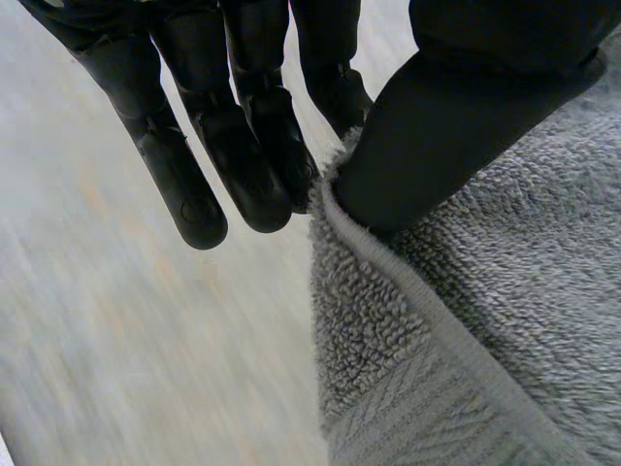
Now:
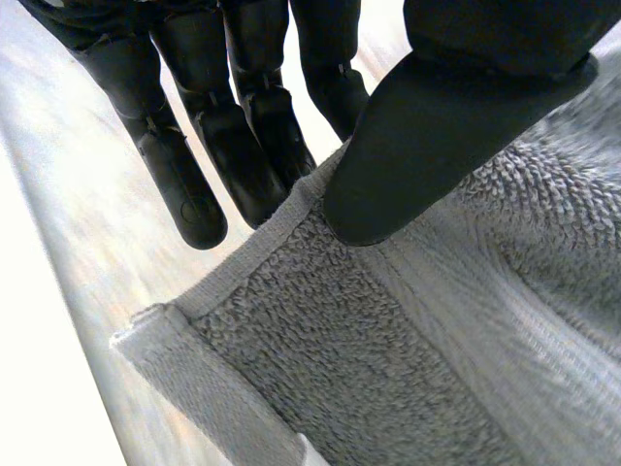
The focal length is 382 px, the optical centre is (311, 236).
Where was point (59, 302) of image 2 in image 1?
out of view
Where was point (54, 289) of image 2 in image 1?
out of view
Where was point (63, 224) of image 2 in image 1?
out of view
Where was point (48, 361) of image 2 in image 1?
out of view
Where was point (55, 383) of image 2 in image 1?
out of view
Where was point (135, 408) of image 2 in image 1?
[6, 363]
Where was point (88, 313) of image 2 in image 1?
out of view
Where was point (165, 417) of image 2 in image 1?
[39, 371]
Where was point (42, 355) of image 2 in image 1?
out of view
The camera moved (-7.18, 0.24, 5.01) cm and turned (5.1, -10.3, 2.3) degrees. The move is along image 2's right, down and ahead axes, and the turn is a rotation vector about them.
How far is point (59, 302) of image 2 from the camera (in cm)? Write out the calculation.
In image 1: out of view, so can't triangulate
Depth ≈ 54.6 cm
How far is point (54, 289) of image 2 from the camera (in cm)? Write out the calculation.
In image 1: out of view, so can't triangulate
Depth ≈ 55.0 cm
